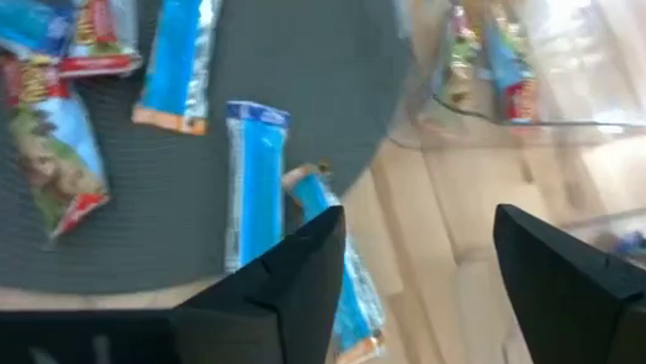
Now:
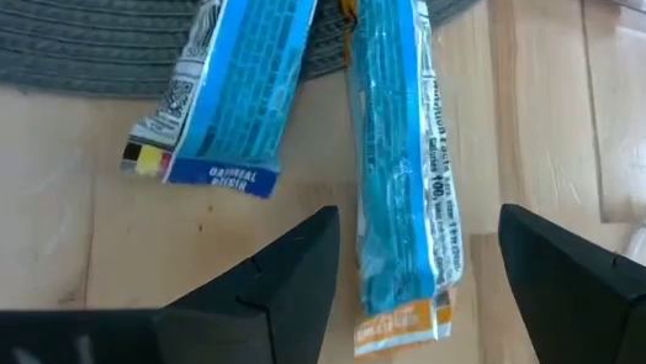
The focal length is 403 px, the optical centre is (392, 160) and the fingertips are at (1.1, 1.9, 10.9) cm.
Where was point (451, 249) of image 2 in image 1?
[375, 308]
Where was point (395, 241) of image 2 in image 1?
[345, 316]
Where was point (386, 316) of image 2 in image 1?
[351, 350]
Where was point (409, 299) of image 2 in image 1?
[359, 339]
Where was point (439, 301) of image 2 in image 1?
[375, 335]
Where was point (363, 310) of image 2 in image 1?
[339, 350]
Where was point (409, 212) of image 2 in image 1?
[349, 299]
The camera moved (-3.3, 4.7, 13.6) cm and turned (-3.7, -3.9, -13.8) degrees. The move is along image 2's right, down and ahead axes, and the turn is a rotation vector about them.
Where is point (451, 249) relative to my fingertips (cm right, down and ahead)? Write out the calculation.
Match in image 1: (375, 308)
Lens distortion: small
With the camera's turn undone = (375, 308) rotated by (3.7, 3.9, 13.8) degrees = (371, 274)
Shift in x = 371 - 451 = -80 px
Pixels from centre = 371 - 392 = -21 px
Depth = (focal length * move right - pixels from centre * move ahead) / shift = (403 * (-3.3) - (-21) * 13.6) / (-80) = (-1329.9 - (-285.6)) / (-80) = -1044.3 / (-80) = 13.1 cm
Right of the camera = (x - centre x) * depth / focal length = (451 - 392) * 13.1 / 403 = 1.9 cm
Down from the camera = (y - centre y) * depth / focal length = (249 - 160) * 13.1 / 403 = 2.9 cm
From the fingertips = (right, down, depth) - fingertips = (1.9, 2.9, 13.1) - (1.1, 1.9, 10.9) = (0.8, 1.0, 2.2) cm
If I closed now, would that point be between the fingertips? no
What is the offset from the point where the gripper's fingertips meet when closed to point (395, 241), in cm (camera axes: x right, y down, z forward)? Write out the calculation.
Match in image 1: (345, 316)
Lens distortion: small
With the camera's turn undone = (345, 316) rotated by (3.7, 3.9, 13.8) degrees = (341, 274)
Shift in x = 341 - 395 = -54 px
Pixels from centre = 341 - 392 = -51 px
Depth = (focal length * move right - pixels from centre * move ahead) / shift = (403 * (-3.3) - (-51) * 13.6) / (-54) = (-1329.9 - (-693.6)) / (-54) = -636.3 / (-54) = 11.8 cm
Right of the camera = (x - centre x) * depth / focal length = (395 - 392) * 11.8 / 403 = 0.1 cm
Down from the camera = (y - centre y) * depth / focal length = (241 - 160) * 11.8 / 403 = 2.4 cm
From the fingertips = (right, down, depth) - fingertips = (0.1, 2.4, 11.8) - (1.1, 1.9, 10.9) = (-1.0, 0.5, 0.9) cm
If I closed now, would that point be between the fingertips? maybe
